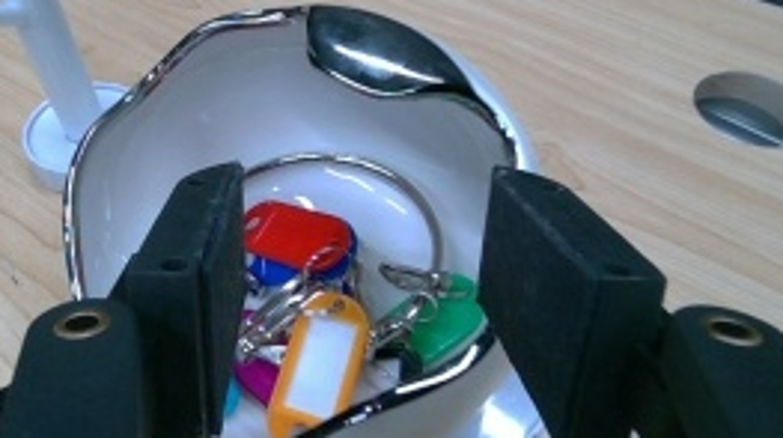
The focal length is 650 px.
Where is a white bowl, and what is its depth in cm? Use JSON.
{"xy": [385, 126], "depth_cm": 22.3}
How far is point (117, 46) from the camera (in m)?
0.355
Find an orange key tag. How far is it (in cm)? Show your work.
Location: (323, 359)
Edges: (283, 358), (354, 381)
Size in the image = √((354 - 283)² + (381 - 358)²) = 75 px
Physical size ≈ 2.1 cm
Distance = focal length · physical size / size in the image = 650 · 2.1 / 75 = 18.2 cm
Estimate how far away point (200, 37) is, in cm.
19.6
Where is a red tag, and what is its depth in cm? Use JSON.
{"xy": [293, 233], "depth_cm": 21.9}
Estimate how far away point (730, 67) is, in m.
0.319
